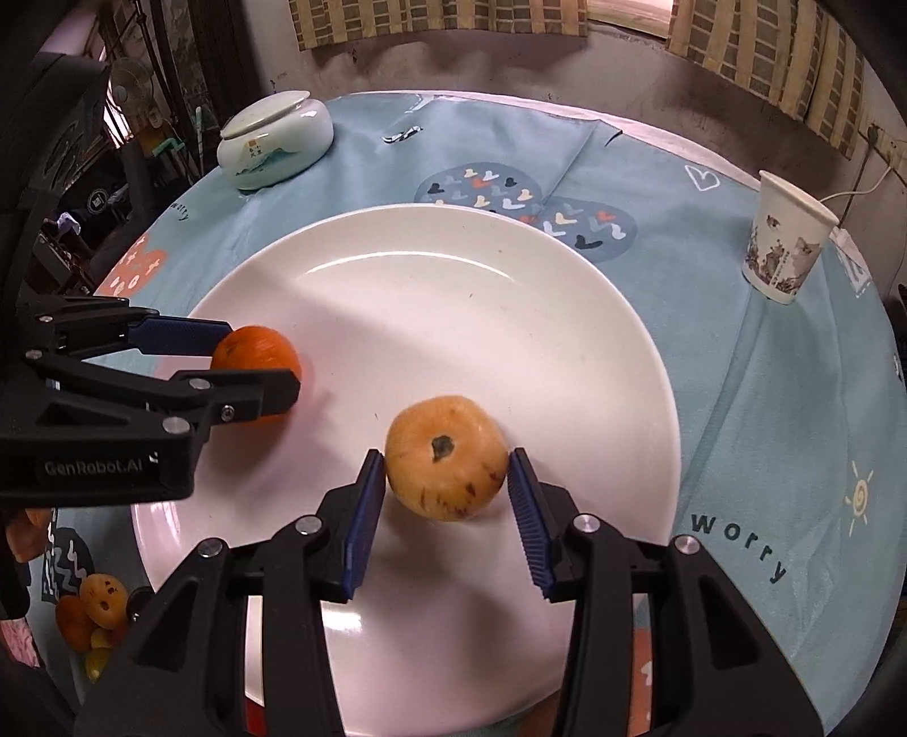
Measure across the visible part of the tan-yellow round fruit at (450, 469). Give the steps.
Real span ≈ 4.3 cm
Endpoints: (431, 398), (464, 519)
Apparent span = √((464 − 431)² + (519 − 398)²) = 125 px
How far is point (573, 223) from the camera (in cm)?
22.0
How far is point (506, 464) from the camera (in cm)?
11.4
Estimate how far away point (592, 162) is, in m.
0.26
